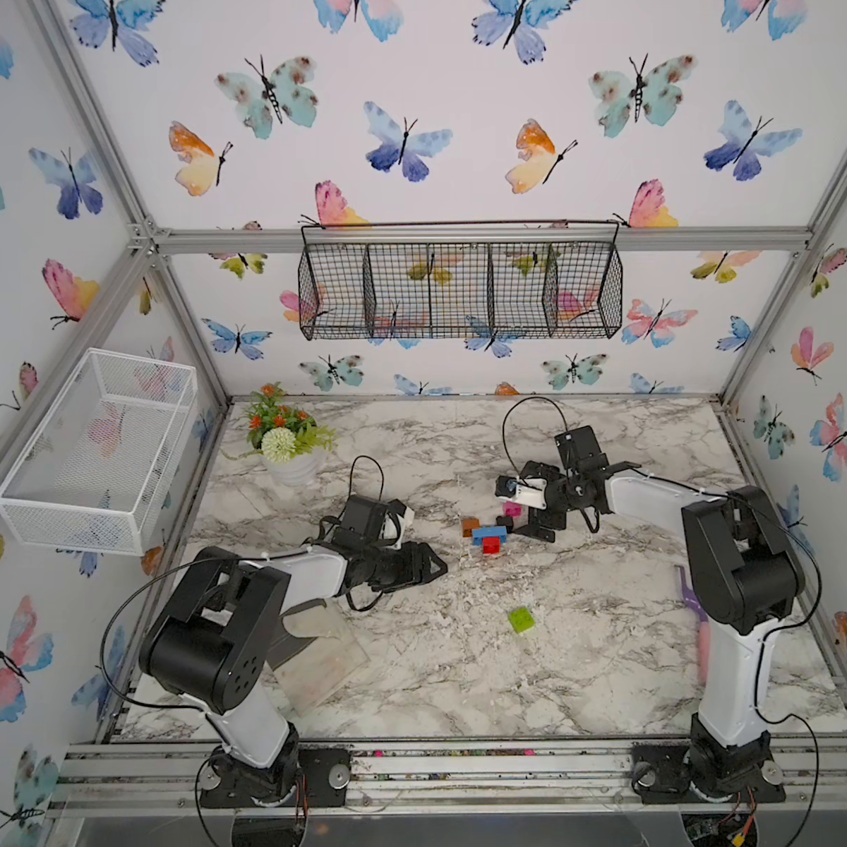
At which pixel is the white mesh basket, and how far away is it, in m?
(106, 444), 0.888 m
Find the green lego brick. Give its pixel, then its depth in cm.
(521, 620), 89.2 cm
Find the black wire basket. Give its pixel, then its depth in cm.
(385, 279), 99.9 cm
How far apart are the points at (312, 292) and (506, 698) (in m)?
0.80
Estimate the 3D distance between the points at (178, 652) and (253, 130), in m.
0.78
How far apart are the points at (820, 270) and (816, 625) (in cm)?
63.3
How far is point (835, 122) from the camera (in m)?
0.82
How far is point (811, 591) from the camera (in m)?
0.99
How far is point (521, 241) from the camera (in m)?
0.94
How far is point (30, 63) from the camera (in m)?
0.71
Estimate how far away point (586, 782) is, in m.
0.76
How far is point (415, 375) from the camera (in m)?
1.24
